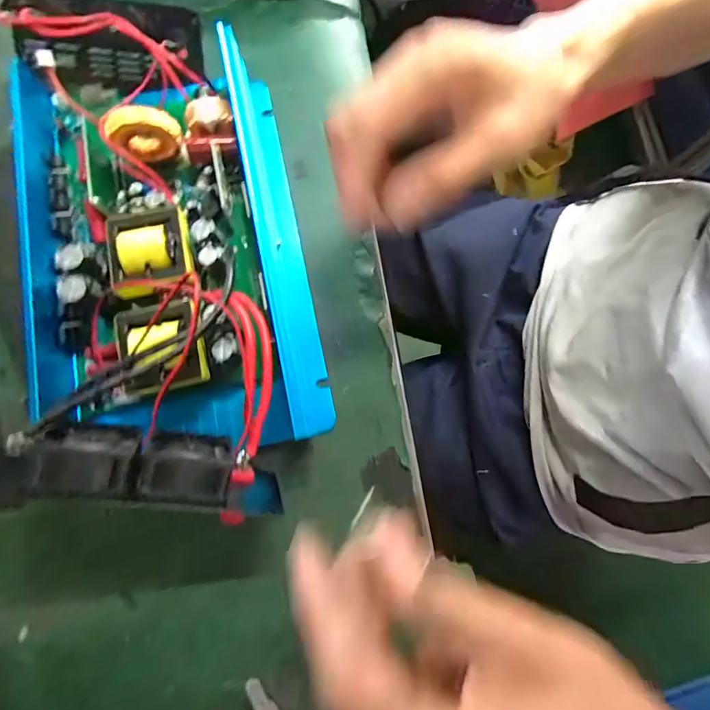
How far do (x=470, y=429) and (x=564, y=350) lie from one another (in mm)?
125

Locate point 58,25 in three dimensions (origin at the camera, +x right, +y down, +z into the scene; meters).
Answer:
(-0.180, -0.201, 0.245)

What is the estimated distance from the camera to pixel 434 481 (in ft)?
1.46

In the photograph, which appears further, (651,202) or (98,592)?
(651,202)

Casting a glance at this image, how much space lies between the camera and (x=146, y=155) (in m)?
0.27

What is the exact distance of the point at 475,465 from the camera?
44.1 centimetres

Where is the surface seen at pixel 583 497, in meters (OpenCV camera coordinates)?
(0.184, 0.112, 0.368)

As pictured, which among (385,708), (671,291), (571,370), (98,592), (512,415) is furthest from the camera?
(512,415)

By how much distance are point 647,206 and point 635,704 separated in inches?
14.60

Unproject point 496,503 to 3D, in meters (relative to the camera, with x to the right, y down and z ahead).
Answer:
(0.139, 0.143, 0.447)

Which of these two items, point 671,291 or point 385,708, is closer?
point 385,708

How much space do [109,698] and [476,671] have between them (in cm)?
22.2

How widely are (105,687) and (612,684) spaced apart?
25.8cm

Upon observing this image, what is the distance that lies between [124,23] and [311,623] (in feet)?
1.09

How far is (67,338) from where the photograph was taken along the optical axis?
10.08 inches

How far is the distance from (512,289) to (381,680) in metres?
0.38

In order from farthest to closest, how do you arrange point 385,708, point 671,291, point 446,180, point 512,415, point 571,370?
point 512,415 > point 571,370 > point 671,291 > point 446,180 > point 385,708

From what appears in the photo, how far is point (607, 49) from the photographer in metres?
0.21

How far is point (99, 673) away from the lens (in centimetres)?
25.9

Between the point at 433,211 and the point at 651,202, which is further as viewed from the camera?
the point at 651,202

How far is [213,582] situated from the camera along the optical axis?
10.55 inches

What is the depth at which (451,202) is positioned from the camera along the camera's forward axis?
198 mm

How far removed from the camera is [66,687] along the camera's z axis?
257 millimetres
